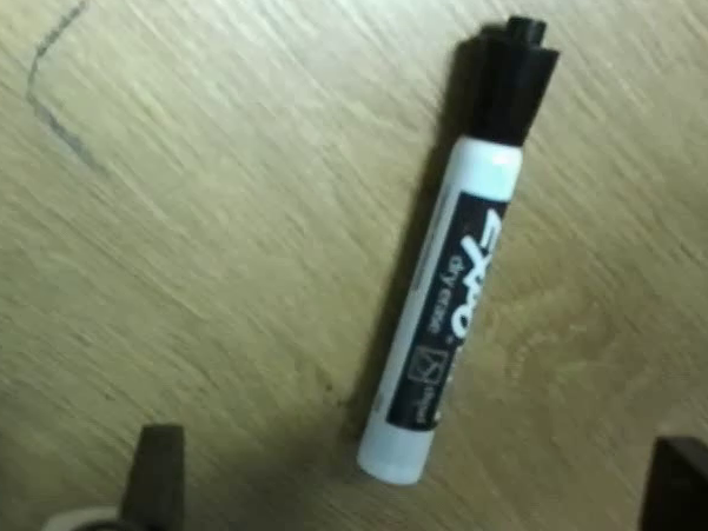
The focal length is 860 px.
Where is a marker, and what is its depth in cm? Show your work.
Pixel: (514, 66)
Opposite edges: (381, 479), (527, 17)
Span in the image = √((527 - 381)² + (479 - 17)²) = 485 px
Physical span ≈ 12.4 cm
Depth = focal length · physical span / span in the image = 860 · 12.4 / 485 = 22.0 cm
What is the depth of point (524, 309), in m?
0.247
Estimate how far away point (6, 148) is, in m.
0.215
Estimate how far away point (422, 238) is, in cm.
23.6
